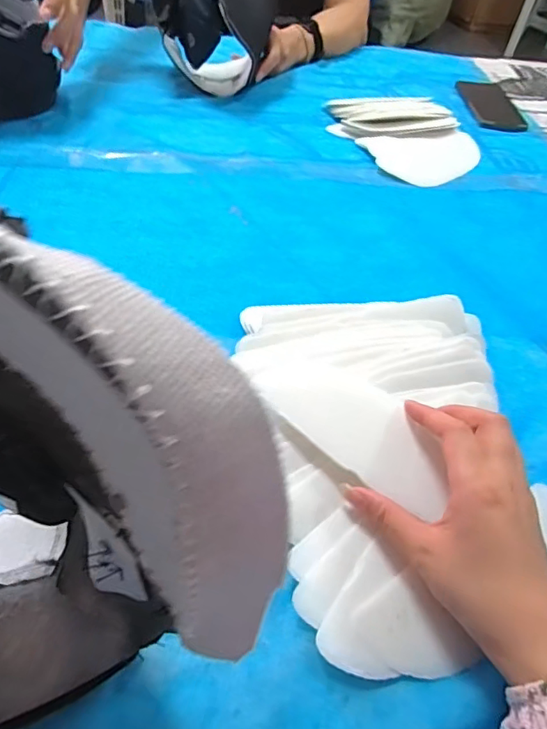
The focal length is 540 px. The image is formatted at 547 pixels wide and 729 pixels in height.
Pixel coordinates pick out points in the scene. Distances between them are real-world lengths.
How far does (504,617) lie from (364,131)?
626 millimetres

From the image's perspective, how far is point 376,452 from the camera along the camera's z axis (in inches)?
14.01

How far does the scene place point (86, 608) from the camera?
27.8 centimetres

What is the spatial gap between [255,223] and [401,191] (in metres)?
0.205

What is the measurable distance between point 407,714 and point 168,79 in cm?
83.0

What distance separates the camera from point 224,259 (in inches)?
20.69

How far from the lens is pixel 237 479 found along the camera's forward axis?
0.114 meters

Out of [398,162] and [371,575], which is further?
[398,162]

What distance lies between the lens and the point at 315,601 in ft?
1.011

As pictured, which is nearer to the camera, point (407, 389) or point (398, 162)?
point (407, 389)

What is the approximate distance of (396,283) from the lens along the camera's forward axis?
524 mm

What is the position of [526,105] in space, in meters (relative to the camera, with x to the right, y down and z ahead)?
(0.405, -0.416, 0.873)

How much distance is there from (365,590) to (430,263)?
348 mm

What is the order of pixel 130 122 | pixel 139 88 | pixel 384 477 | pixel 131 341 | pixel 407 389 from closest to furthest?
1. pixel 131 341
2. pixel 384 477
3. pixel 407 389
4. pixel 130 122
5. pixel 139 88

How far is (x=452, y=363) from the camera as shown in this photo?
411 mm

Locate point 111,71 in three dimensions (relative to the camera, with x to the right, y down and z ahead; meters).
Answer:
(-0.245, -0.442, 0.800)

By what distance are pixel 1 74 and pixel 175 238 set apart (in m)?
0.313

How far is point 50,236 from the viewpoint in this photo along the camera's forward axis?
0.511 meters

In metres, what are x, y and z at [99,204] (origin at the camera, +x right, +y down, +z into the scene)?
(-0.185, -0.171, 0.566)

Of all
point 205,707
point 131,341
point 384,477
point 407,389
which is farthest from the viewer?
point 407,389

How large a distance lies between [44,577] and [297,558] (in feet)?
0.473

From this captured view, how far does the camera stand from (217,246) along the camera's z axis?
1.757ft

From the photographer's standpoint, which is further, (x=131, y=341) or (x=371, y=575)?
(x=371, y=575)
